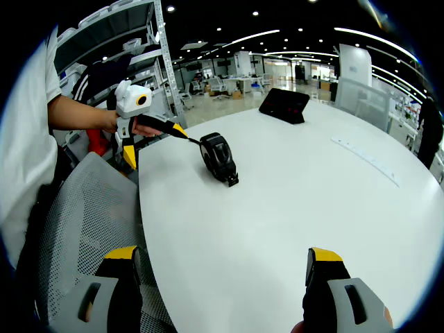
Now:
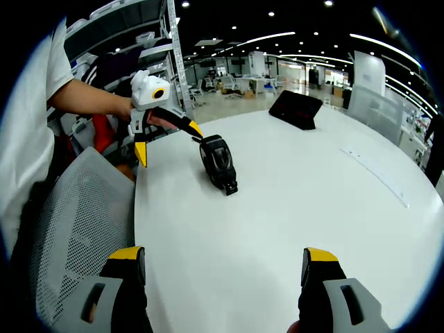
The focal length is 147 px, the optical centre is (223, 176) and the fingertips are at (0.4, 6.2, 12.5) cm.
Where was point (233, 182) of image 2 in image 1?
[233, 174]
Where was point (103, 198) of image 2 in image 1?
[108, 200]
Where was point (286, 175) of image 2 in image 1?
[281, 166]
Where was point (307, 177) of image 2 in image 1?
[301, 165]
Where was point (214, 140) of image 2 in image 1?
[213, 137]
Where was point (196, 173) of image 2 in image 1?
[198, 169]
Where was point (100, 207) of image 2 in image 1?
[106, 209]
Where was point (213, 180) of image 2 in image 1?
[215, 173]
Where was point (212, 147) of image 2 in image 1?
[213, 143]
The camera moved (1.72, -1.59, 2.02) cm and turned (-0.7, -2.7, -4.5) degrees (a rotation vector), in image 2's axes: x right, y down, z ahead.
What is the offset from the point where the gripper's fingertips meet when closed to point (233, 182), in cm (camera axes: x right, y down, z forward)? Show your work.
Match in image 1: (233, 174)
Lens distortion: small
Corrected for the turn = (233, 174) rotated by (0.7, 2.7, 4.5) degrees = (240, 173)
Disparity in y = 173 - 182 = -9 px, too small to triangulate
Estimated depth ≈ 26.7 cm
Right of the camera = (x - centre x) * depth / focal length = (233 - 223) * 26.7 / 147 = 1.8 cm
Down from the camera = (y - centre y) * depth / focal length = (182 - 176) * 26.7 / 147 = 1.1 cm
Offset = (right, down, depth) - fingertips = (1.8, 1.1, 26.7) - (0.4, 6.2, 12.5) = (1.4, -5.1, 14.2) cm
Between the fingers? no
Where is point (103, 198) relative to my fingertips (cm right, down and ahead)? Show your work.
Match in image 1: (108, 200)
Lens distortion: too large to triangulate
Estimated depth ≈ 21.8 cm
Right of the camera ≈ -24.1 cm
Down from the camera ≈ 4.4 cm
Offset = (right, down, depth) - fingertips = (-24.1, 4.4, 21.8) - (0.4, 6.2, 12.5) = (-24.5, -1.8, 9.3) cm
Between the fingers? no
